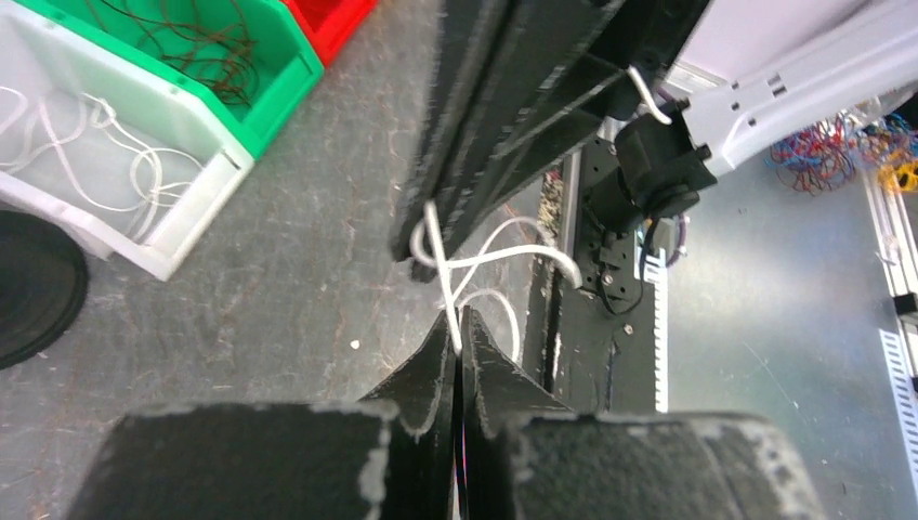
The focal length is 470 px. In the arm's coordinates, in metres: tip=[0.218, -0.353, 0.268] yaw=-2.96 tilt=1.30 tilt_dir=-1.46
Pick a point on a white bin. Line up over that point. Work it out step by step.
White bin: pixel (109, 184)
Spot straight below the gripper: (372, 410)
Gap right in the picture ≈ -0.223 m
Gap up in the picture ≈ 0.161 m
Picture right, in the arm's axes = (cos(yaw), sin(yaw)) = (cos(-2.96), sin(-2.96)) = (-0.984, -0.181)
Picture up, in the arm's axes = (-sin(yaw), cos(yaw)) = (0.181, -0.984)
Move = gap right × picture right + gap up × picture up = -0.223 × (-0.984, -0.181) + 0.161 × (0.181, -0.984) = (0.249, -0.118) m
Target = tip + move = (0.218, -0.353) + (0.249, -0.118) = (0.467, -0.471) m
Distance to move = √(0.249² + (-0.118)²) = 0.276 m
Already lined up (within 0.02 m)? 0.276 ≥ 0.02, so no
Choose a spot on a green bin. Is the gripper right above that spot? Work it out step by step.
Green bin: pixel (217, 55)
Spot straight below the gripper: (372, 410)
Gap right in the picture ≈ -0.175 m
Gap up in the picture ≈ 0.311 m
Picture right, in the arm's axes = (cos(yaw), sin(yaw)) = (cos(-2.96), sin(-2.96)) = (-0.984, -0.181)
Picture up, in the arm's axes = (-sin(yaw), cos(yaw)) = (0.181, -0.984)
Move = gap right × picture right + gap up × picture up = -0.175 × (-0.984, -0.181) + 0.311 × (0.181, -0.984) = (0.228, -0.274) m
Target = tip + move = (0.218, -0.353) + (0.228, -0.274) = (0.446, -0.627) m
Distance to move = √(0.228² + (-0.274)²) = 0.356 m
Lined up (within 0.02 m)? 0.356 ≥ 0.02, so no
